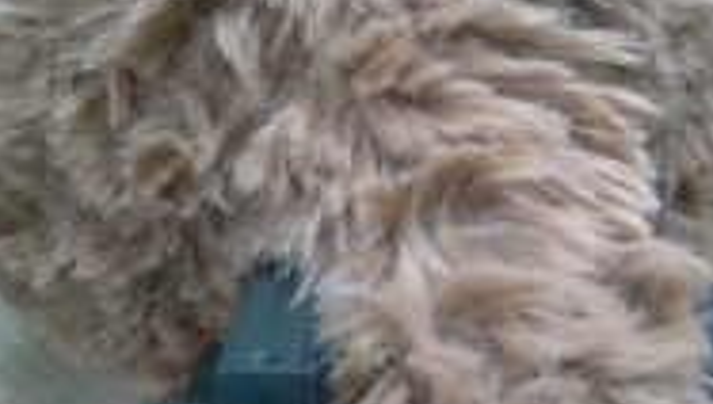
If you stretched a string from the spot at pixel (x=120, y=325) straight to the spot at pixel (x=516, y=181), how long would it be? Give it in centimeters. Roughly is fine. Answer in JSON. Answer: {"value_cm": 5}
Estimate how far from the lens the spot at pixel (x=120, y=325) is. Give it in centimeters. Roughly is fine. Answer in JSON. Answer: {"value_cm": 9}
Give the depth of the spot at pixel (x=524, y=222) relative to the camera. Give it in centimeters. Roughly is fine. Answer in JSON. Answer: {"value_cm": 8}
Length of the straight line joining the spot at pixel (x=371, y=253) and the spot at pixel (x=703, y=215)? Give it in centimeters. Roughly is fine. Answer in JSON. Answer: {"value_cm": 5}
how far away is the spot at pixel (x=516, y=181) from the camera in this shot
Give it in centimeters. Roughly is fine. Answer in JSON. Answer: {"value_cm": 8}
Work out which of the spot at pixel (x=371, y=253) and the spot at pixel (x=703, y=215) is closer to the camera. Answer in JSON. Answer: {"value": "spot at pixel (x=371, y=253)"}
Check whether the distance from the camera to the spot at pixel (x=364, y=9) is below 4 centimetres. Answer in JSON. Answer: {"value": false}
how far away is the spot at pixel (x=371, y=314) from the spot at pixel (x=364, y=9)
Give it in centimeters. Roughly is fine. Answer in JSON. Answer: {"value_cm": 3}
